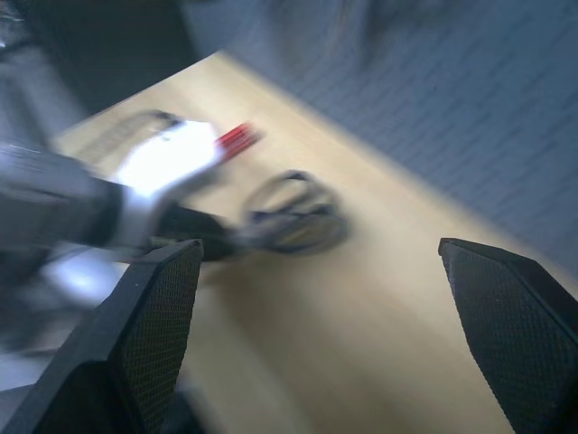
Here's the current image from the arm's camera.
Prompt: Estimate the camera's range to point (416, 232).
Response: 13.2 in

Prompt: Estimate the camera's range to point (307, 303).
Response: 12.4 in

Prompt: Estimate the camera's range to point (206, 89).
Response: 20.9 in

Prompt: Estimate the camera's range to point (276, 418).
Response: 10.5 in

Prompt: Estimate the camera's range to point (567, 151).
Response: 9.1 in

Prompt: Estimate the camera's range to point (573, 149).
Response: 9.0 in

